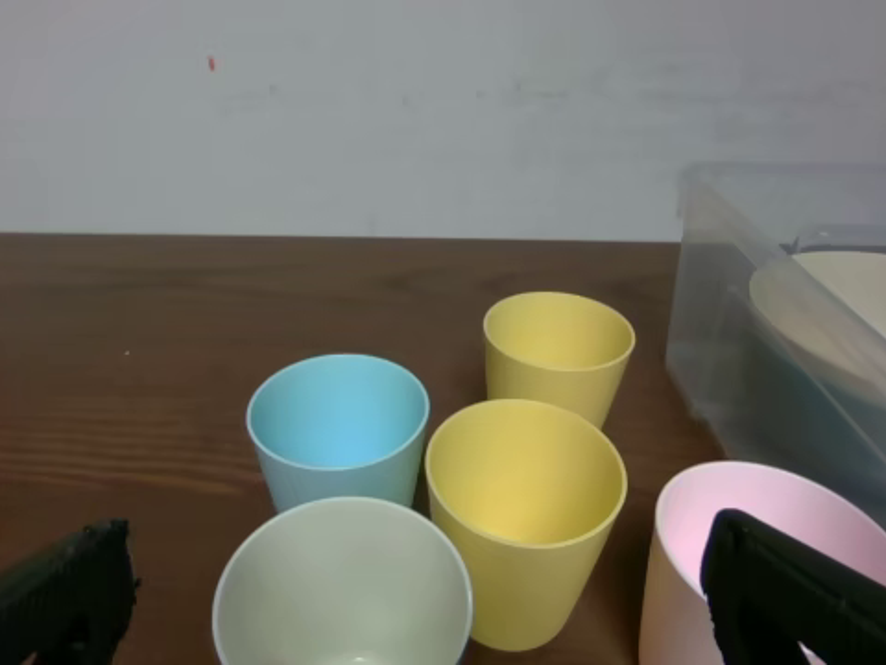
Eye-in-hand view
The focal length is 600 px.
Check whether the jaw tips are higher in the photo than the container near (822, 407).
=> No.
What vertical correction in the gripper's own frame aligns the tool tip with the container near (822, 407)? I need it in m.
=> Down 0.061 m.
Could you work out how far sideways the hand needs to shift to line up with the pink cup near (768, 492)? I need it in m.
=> Right 0.137 m.
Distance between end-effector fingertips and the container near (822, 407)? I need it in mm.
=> Roughly 224 mm.
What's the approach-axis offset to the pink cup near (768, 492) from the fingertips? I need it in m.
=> Roughly 0.105 m.
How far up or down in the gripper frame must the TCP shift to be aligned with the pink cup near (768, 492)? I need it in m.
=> Down 0.080 m.
